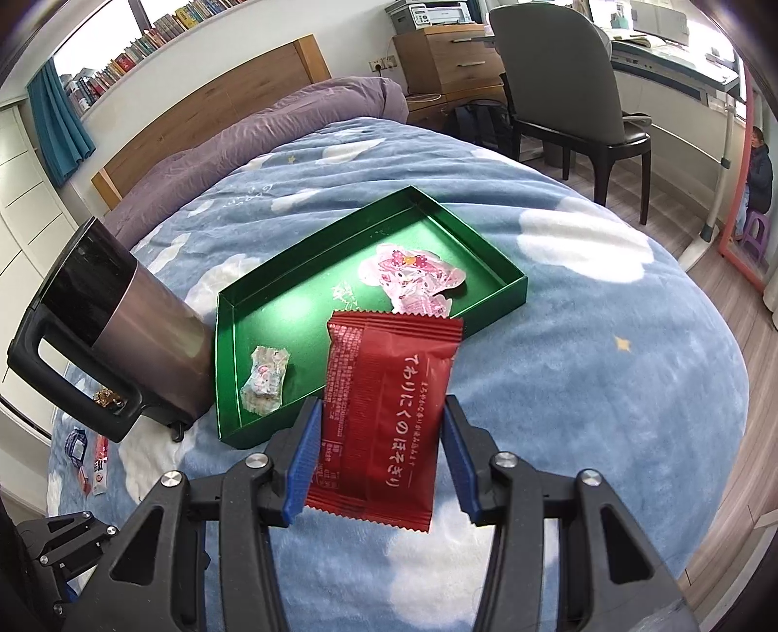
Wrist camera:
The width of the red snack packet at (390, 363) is 4.6 cm.
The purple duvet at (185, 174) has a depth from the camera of 93.8 cm.
